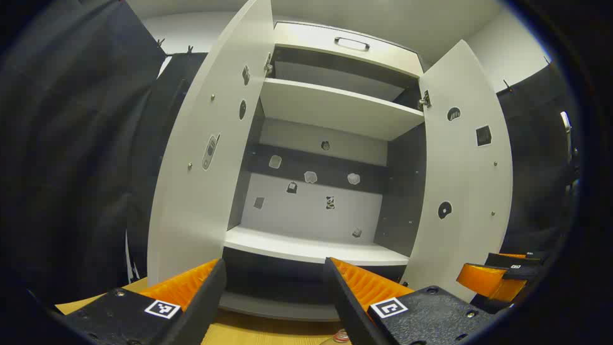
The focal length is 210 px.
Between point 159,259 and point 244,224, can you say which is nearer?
point 159,259

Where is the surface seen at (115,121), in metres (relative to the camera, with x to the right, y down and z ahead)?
(-0.815, -0.248, 0.544)

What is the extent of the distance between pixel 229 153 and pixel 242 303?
431 millimetres

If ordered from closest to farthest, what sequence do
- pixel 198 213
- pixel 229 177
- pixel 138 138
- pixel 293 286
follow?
pixel 198 213, pixel 229 177, pixel 293 286, pixel 138 138

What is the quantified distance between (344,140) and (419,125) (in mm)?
283

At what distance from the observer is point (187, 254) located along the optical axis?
0.645 ft

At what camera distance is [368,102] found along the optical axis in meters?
0.492

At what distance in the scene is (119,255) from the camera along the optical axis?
55.7cm

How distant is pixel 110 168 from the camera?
55.1 cm

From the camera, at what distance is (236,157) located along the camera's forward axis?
354 millimetres

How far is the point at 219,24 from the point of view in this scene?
3.221ft

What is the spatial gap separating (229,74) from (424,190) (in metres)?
0.523

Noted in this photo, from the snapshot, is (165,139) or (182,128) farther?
(165,139)

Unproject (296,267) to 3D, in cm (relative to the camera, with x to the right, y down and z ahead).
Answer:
(-2.4, 37.7, 63.5)

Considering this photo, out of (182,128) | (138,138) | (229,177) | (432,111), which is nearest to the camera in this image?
(182,128)

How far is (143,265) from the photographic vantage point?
664 mm

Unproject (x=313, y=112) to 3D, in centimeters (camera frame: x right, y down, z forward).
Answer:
(2.6, -21.2, 60.4)

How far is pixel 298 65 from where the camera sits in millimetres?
574

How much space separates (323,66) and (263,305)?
809 mm

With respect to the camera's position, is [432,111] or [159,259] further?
[432,111]

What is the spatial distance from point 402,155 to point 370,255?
36.9cm

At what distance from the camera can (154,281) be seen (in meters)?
0.125

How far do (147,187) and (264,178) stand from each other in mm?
614
